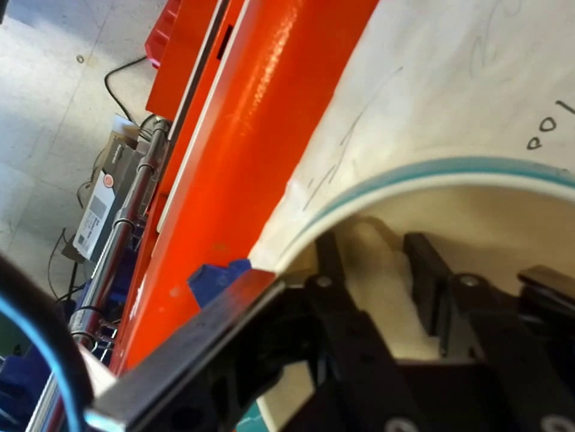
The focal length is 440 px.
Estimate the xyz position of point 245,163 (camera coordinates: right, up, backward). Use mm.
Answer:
(-16, 20, -167)

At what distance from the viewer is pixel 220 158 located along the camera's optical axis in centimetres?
16.9

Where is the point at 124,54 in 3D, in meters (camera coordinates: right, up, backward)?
(-0.404, 0.401, -1.105)

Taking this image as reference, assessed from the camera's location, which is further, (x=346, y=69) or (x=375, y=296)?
(x=375, y=296)

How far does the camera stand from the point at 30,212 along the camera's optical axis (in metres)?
1.285

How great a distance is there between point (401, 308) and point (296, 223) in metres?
0.053

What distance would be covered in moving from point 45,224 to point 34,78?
424mm

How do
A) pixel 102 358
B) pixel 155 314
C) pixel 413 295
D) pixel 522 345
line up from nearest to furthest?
pixel 522 345 < pixel 413 295 < pixel 155 314 < pixel 102 358

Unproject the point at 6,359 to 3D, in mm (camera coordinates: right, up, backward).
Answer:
(-405, -207, -643)

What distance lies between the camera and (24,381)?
2.056 feet

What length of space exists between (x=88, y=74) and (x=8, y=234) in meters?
0.553

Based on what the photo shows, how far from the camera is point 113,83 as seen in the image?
1.136 m

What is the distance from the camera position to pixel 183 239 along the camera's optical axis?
183mm

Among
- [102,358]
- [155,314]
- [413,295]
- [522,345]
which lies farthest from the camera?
[102,358]

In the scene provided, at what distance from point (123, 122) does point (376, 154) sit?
0.960 metres

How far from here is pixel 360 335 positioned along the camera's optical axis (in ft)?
0.306

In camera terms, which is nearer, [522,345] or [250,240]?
[522,345]

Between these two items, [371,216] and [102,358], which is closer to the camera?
[371,216]

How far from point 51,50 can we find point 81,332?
89.9cm

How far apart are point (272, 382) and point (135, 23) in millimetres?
1138

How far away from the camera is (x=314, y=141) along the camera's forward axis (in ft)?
0.529

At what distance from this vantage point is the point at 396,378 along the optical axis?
0.077m

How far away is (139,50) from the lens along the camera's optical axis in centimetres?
110.3
